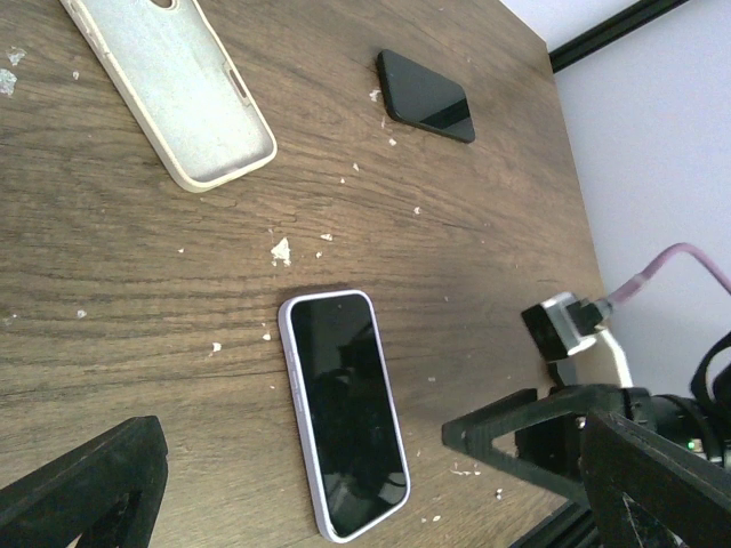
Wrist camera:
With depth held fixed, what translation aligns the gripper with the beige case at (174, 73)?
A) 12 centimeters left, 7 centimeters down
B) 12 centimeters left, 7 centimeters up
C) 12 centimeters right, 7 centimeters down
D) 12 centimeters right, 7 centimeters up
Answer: B
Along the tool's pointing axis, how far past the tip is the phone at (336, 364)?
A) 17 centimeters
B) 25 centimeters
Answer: A
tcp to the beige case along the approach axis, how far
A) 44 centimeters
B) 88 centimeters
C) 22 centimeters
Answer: C
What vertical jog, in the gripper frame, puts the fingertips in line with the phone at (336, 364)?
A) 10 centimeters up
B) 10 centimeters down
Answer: B
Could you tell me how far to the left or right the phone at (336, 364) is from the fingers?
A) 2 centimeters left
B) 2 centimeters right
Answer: A
